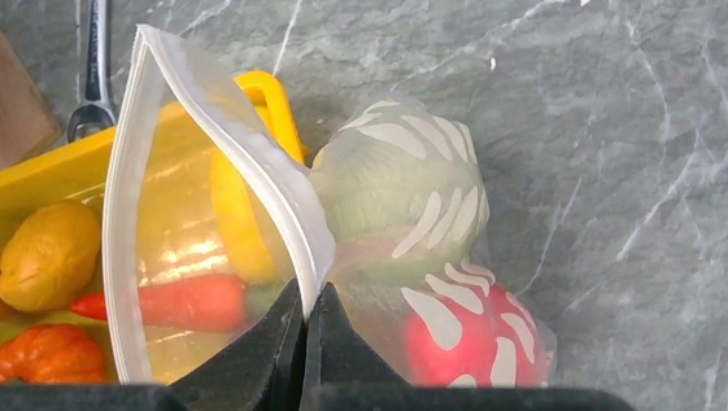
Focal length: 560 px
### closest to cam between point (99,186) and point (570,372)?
point (570,372)

